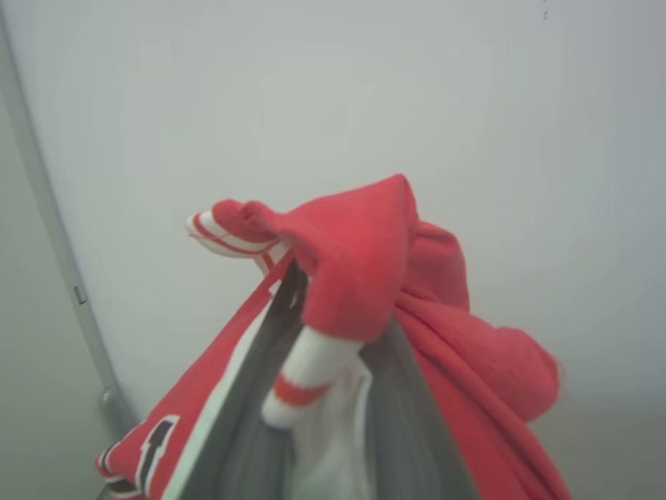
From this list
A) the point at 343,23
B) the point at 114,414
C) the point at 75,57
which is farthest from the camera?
the point at 114,414

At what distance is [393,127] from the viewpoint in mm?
485

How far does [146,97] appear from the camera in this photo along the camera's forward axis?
0.532 meters

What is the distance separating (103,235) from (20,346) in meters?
0.214

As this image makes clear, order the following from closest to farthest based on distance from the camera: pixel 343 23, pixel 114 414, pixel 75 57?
pixel 343 23, pixel 75 57, pixel 114 414

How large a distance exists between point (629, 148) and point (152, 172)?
723 millimetres

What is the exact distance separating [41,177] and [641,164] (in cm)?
89.5

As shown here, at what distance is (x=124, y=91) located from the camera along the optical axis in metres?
0.534

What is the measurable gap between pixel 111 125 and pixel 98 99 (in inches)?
1.70

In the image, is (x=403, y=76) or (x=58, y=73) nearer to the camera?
(x=403, y=76)

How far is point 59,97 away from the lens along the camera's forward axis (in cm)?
55.3

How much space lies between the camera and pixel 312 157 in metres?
0.518

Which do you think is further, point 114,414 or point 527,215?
point 114,414

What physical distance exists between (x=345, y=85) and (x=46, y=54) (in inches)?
18.88

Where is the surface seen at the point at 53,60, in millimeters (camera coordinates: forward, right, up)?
(534, -450, 306)

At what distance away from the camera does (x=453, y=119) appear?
18.43 inches

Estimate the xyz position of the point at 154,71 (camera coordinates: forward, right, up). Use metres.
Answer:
(0.517, -0.275, 0.274)

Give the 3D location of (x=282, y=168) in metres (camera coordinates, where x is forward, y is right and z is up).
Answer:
(0.531, -0.079, 0.127)

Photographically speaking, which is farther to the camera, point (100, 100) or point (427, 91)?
point (100, 100)

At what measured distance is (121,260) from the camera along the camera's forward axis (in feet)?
2.100

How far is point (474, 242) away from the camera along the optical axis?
51.6cm

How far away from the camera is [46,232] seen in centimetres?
54.5

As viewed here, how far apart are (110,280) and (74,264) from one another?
0.242ft
